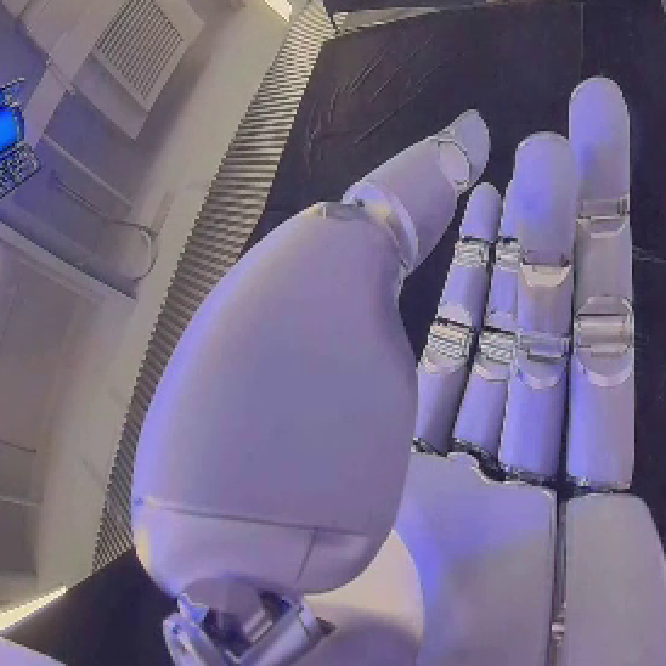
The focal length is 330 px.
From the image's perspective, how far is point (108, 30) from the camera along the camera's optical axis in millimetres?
1193

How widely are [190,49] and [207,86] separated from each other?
0.269m

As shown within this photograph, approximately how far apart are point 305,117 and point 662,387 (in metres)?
1.278

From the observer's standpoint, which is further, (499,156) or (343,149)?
(343,149)

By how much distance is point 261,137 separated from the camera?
1.298m

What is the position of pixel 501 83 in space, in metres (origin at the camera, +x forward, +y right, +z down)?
(0.719, 0.464, -0.548)

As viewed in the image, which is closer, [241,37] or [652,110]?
[652,110]

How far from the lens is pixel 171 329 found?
131.6cm

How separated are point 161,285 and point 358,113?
107.6cm

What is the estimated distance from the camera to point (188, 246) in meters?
1.404

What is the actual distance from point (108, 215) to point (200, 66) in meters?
0.878

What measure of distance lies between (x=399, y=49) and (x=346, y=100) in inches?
9.61

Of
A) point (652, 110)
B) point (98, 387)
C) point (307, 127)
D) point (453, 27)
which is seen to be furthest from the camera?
point (98, 387)

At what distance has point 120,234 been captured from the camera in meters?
1.559

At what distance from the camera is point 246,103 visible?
1458 millimetres

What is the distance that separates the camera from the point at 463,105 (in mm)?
775

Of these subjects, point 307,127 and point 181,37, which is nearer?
point 307,127

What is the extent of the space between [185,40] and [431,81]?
5.003ft

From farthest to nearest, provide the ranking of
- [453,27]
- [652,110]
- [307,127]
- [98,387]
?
[98,387] → [307,127] → [453,27] → [652,110]

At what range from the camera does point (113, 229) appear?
5.123 feet

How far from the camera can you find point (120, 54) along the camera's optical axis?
1297 mm

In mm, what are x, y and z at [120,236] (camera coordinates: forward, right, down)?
(1558, -1154, -361)

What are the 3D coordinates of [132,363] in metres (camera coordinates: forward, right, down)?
(1.388, -0.917, 0.139)
